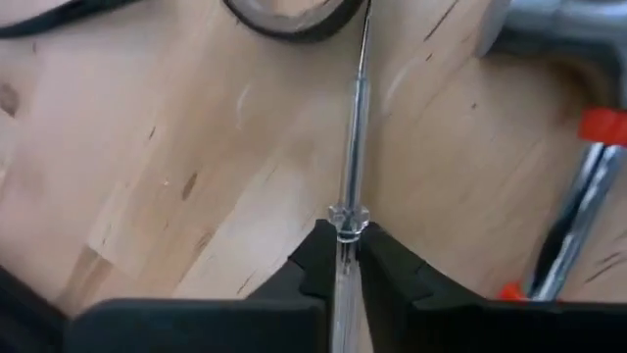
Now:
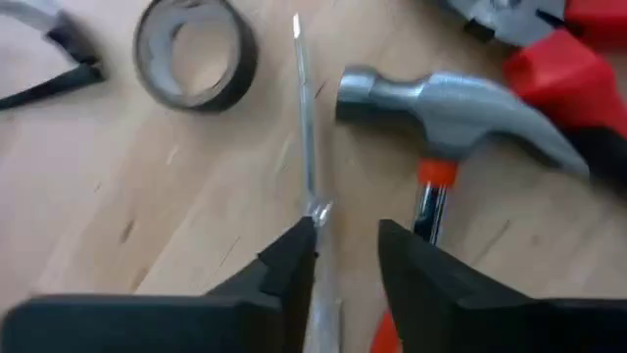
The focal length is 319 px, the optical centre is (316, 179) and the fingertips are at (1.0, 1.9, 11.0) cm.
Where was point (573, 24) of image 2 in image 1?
out of view
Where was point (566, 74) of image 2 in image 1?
out of view
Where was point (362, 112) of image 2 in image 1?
[534, 42]
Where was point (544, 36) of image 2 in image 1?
out of view
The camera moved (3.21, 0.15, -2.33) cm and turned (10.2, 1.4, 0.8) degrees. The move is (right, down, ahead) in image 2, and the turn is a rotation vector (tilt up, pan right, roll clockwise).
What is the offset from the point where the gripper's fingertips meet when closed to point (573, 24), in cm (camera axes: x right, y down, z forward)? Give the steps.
In image 1: out of view, so can't triangulate
Depth ≈ 9.4 cm
Right of the camera = (x - centre x) · depth / focal length = (573 - 316) · 9.4 / 319 = 7.6 cm
Down from the camera = (y - centre y) · depth / focal length = (24 - 179) · 9.4 / 319 = -4.6 cm
From the fingertips = (right, down, depth) - fingertips = (7.6, -4.6, 9.4) - (1.0, 1.9, 11.0) = (6.6, -6.5, -1.6) cm
Between the fingers? no
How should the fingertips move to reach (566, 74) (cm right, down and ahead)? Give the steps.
In image 1: out of view, so can't triangulate
Depth ≈ 9.0 cm
Right of the camera = (x - centre x) · depth / focal length = (566 - 316) · 9.0 / 319 = 7.1 cm
Down from the camera = (y - centre y) · depth / focal length = (74 - 179) · 9.0 / 319 = -3.0 cm
From the fingertips = (right, down, depth) - fingertips = (7.1, -3.0, 9.0) - (1.0, 1.9, 11.0) = (6.1, -4.9, -2.0) cm
Between the fingers? no
